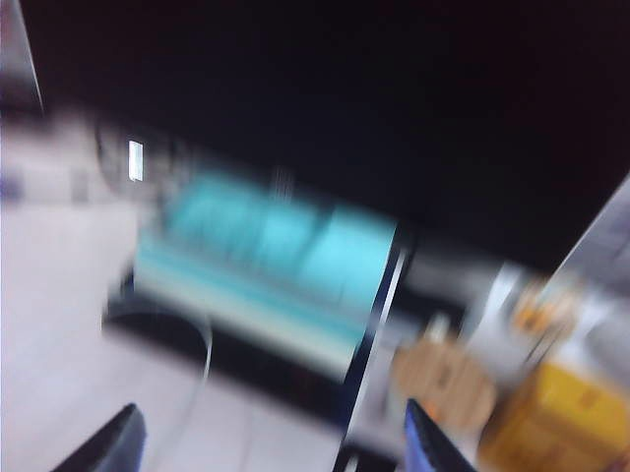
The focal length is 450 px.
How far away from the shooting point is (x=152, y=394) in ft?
1.526

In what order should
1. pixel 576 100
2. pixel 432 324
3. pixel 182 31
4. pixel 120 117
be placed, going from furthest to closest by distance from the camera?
pixel 432 324, pixel 120 117, pixel 182 31, pixel 576 100

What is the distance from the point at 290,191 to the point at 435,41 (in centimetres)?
18.7

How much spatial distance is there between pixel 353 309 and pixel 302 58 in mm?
251

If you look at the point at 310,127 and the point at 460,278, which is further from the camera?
the point at 460,278

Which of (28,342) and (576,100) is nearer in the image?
(576,100)

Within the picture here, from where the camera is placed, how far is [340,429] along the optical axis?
460 millimetres

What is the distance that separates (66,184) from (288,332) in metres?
0.436

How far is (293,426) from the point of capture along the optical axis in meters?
0.469

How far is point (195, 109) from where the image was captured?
40.9 centimetres

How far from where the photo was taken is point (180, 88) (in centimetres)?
39.9

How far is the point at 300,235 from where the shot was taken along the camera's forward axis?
0.536 metres

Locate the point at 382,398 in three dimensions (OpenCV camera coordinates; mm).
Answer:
(70, 187, 510)

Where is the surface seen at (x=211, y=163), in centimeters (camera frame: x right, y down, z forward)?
(-10.8, -7.0, 44.3)

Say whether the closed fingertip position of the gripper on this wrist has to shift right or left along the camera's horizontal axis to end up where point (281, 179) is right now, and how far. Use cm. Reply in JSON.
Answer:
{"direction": "left", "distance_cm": 2.9}

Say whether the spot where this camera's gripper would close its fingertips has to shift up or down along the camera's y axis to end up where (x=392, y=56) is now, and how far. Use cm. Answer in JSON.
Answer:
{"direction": "up", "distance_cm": 16.9}

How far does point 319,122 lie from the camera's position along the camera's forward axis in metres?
0.382

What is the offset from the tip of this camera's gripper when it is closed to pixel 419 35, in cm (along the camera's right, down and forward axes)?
(7.9, -17.8, 22.3)

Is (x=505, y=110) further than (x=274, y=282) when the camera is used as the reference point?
No

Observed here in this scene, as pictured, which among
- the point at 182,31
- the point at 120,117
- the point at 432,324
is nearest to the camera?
the point at 182,31

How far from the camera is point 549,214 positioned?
375mm

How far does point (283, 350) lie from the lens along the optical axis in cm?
47.1

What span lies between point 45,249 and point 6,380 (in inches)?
7.28

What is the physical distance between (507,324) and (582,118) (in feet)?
0.721

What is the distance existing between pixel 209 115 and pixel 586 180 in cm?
32.0

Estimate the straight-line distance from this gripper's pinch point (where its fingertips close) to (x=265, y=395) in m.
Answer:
0.402

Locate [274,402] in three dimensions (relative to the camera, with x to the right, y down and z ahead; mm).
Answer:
(-49, 177, 473)
